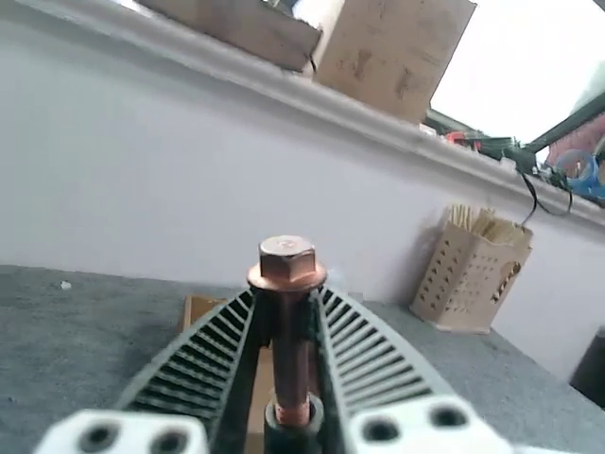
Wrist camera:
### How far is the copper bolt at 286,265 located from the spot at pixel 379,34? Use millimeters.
486

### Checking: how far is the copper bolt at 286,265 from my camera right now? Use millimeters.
112

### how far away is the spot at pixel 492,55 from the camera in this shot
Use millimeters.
1250

